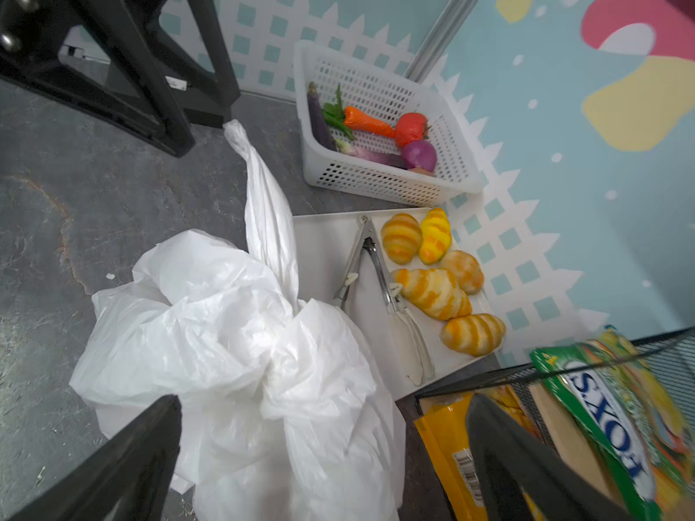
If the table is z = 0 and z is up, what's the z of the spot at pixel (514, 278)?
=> It's 2.4 inches up.
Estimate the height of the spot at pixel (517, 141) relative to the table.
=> It's 6.7 inches up.
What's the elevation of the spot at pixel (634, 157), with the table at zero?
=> Its height is 10.5 inches.
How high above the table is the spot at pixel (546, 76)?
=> It's 9.9 inches up.
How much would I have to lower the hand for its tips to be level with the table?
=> The drop is 10.3 inches.
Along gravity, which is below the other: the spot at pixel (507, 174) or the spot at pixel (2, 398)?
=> The spot at pixel (2, 398) is lower.
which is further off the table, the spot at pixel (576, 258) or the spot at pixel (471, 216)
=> It's the spot at pixel (576, 258).
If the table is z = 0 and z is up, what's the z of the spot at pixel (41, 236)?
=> Its height is 0.0 inches.
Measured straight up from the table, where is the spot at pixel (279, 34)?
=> It's 2.8 inches up.
